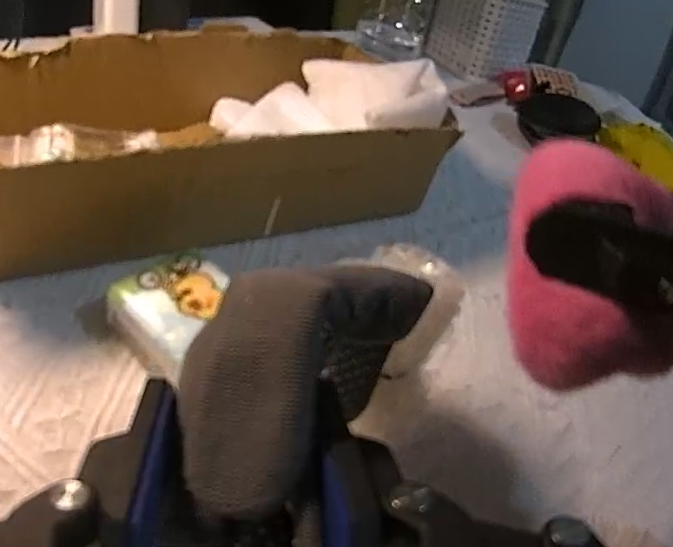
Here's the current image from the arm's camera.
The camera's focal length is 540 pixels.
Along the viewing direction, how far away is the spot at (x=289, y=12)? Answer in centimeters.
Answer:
About 103.3 centimeters from the camera.
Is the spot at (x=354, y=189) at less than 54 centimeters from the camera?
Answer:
Yep
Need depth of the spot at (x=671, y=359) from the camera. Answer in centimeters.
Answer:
12.1 centimeters.
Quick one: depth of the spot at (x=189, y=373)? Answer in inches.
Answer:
Around 4.1 inches.
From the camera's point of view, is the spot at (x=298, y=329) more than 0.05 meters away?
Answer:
Yep
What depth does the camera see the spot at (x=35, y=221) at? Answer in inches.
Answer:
7.5 inches.
